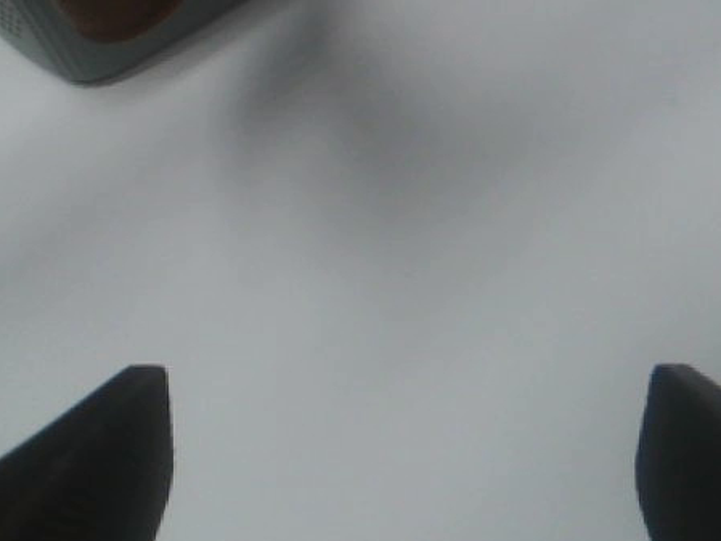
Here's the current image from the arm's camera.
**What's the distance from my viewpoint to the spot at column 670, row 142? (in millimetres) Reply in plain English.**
The depth of the spot at column 670, row 142 is 444 mm.

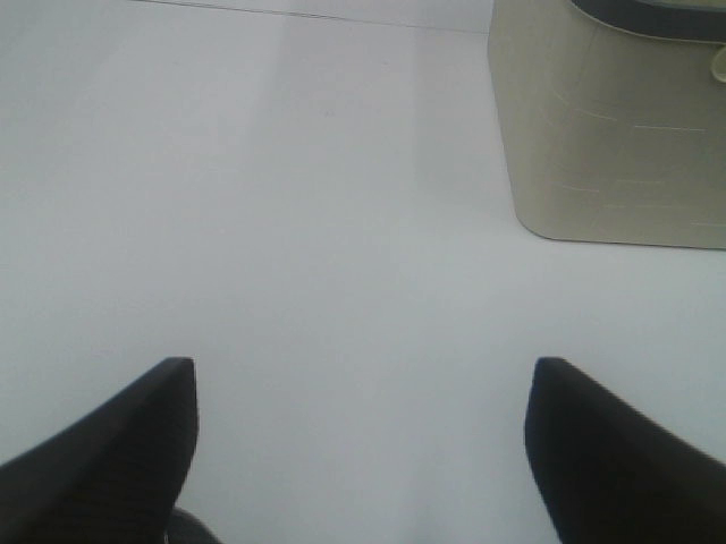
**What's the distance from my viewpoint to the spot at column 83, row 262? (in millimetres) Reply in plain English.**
The depth of the spot at column 83, row 262 is 433 mm.

